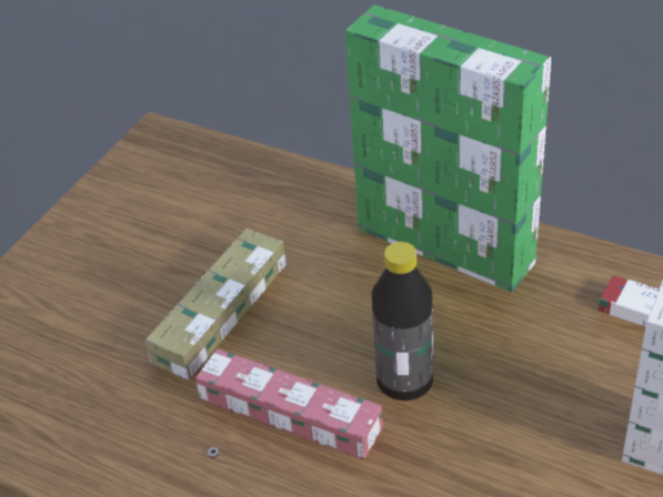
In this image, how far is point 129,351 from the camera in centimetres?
127.4

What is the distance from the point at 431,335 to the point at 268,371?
0.174 metres

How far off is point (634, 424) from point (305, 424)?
12.47 inches

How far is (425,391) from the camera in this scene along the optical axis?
1.201 metres

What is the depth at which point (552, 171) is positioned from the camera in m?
2.674

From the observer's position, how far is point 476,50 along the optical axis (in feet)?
3.791

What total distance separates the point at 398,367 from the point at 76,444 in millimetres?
343

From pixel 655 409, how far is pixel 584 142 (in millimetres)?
1758

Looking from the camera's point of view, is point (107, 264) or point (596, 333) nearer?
point (596, 333)

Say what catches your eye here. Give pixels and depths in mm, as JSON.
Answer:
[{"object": "bottle", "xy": [402, 326], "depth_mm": 1120}]

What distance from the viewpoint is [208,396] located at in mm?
1205

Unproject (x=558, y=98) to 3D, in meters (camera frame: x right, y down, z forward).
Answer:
(0.562, -0.373, 2.876)

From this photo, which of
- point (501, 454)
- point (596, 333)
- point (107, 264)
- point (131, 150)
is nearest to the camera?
point (501, 454)

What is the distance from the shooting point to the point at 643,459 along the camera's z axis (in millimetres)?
1110

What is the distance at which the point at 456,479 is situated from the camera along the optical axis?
1.123 metres

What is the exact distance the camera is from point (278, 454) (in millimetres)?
1159

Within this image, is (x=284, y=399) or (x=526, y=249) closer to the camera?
(x=284, y=399)

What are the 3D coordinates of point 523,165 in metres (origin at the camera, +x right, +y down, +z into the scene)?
(0.196, -0.085, 1.184)
